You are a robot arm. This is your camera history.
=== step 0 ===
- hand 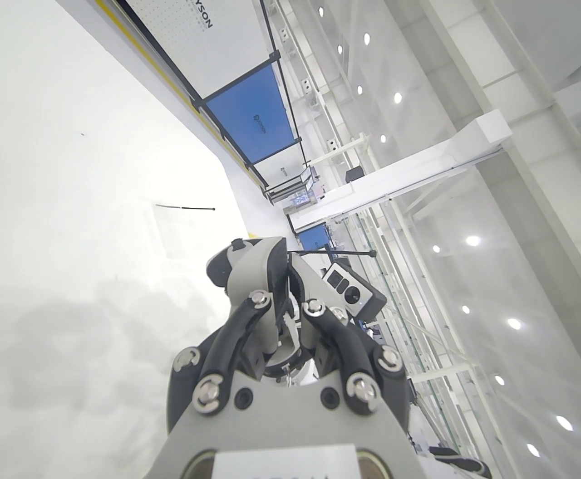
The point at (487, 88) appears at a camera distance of 231.0 cm.
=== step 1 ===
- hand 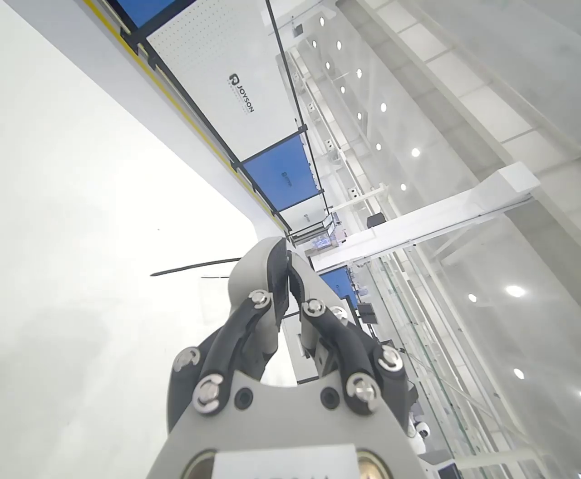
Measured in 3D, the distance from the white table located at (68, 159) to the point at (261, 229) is 229.5 cm.
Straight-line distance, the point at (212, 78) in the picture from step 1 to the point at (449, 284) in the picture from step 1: 514.8 cm.
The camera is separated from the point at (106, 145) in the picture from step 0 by 26.7 cm.
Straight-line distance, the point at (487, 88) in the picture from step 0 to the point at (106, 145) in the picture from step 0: 378.3 cm.
